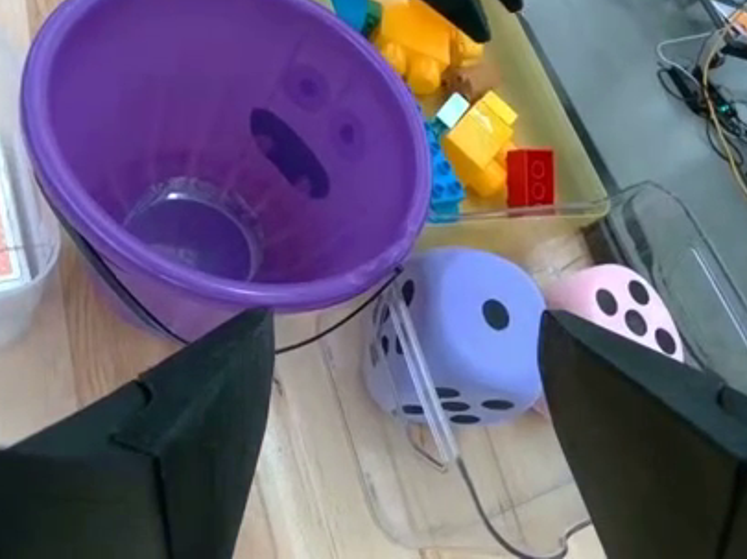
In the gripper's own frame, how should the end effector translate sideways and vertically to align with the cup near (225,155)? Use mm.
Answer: left: 86, down: 29
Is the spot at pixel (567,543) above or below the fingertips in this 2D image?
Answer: below
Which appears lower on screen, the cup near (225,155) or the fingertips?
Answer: the fingertips
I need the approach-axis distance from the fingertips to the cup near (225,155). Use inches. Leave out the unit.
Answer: 9.9
